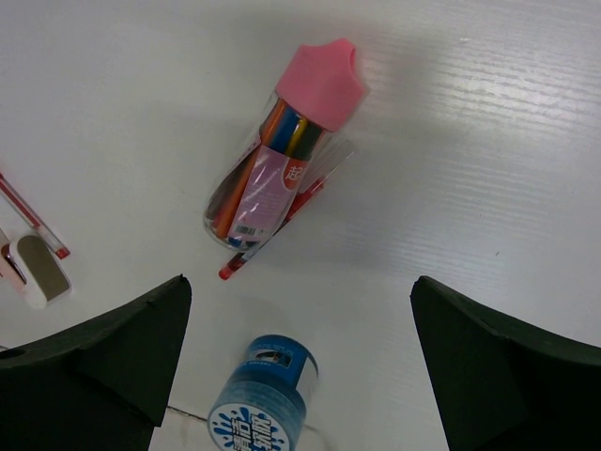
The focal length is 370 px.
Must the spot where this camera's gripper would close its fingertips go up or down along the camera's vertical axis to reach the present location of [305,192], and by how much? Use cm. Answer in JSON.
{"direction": "up", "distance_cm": 4.6}

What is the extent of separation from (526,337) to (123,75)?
27.5cm

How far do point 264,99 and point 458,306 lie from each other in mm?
178

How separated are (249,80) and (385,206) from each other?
11.7 centimetres

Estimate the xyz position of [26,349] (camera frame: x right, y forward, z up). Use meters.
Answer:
(-0.060, 0.078, -0.025)

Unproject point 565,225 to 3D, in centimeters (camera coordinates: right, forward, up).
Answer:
(15.2, 21.5, 0.3)

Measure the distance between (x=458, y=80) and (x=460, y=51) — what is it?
0.048 feet

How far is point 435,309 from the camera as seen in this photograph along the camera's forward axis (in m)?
0.123

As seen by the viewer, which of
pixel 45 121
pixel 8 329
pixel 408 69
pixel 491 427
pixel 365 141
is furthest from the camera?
pixel 8 329

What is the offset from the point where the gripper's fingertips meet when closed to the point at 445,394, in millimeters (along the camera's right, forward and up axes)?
(46, -34, -30)

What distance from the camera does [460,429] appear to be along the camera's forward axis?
104mm

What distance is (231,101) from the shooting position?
0.238 metres

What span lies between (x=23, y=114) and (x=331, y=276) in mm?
266

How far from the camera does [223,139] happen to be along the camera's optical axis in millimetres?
249

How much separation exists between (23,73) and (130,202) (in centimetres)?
11.9

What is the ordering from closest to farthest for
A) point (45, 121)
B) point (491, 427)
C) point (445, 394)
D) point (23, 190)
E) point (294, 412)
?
1. point (491, 427)
2. point (445, 394)
3. point (294, 412)
4. point (45, 121)
5. point (23, 190)

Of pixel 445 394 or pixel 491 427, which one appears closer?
pixel 491 427

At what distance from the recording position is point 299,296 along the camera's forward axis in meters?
0.279

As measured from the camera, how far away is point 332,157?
233 mm

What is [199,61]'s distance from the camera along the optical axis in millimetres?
234

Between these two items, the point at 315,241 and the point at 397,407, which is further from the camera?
the point at 397,407

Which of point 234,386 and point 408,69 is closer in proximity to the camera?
point 408,69

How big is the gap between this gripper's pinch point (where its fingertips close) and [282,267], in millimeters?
126

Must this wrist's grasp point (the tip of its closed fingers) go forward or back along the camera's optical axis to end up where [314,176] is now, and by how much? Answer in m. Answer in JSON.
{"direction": "forward", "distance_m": 0.090}

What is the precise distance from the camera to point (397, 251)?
0.810 feet

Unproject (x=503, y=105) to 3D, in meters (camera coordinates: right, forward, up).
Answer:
(0.108, 0.201, 0.068)

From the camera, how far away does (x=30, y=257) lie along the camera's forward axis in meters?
0.311
